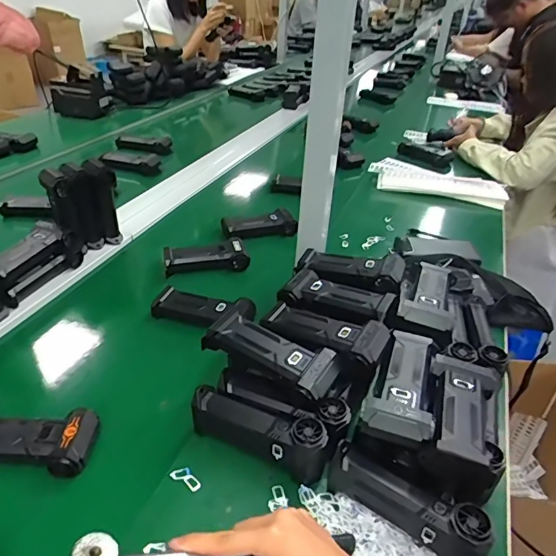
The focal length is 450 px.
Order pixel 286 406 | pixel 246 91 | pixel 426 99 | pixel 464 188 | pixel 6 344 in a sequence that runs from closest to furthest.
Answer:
pixel 286 406
pixel 6 344
pixel 464 188
pixel 246 91
pixel 426 99

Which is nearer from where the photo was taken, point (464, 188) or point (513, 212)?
point (464, 188)

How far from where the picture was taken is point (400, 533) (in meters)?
0.451

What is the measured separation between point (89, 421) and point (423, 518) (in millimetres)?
376

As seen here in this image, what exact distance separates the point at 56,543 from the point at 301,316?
358 millimetres

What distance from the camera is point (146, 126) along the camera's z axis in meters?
1.818

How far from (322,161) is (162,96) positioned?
1.274 meters

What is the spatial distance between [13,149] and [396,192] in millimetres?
1039

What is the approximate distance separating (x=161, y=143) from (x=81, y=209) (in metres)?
0.575

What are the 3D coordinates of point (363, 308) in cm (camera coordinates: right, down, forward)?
(11.2, 4.0, 59.3)

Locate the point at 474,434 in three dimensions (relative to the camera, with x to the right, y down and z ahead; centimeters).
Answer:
(19.0, 15.2, 43.9)

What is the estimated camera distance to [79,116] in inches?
59.84

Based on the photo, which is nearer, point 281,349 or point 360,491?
point 360,491

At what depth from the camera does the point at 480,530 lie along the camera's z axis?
15.76 inches

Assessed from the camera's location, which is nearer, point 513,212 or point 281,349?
point 281,349

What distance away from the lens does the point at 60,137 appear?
157.2 centimetres

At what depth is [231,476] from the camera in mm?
498

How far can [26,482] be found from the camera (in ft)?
1.646

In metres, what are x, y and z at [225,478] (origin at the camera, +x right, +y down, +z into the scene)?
(-0.058, 0.219, 0.496)

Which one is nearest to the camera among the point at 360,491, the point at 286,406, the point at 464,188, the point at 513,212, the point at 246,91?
the point at 360,491

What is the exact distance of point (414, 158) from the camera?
1348 millimetres

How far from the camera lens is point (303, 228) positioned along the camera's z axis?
740 millimetres

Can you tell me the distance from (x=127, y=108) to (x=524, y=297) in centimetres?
159.8
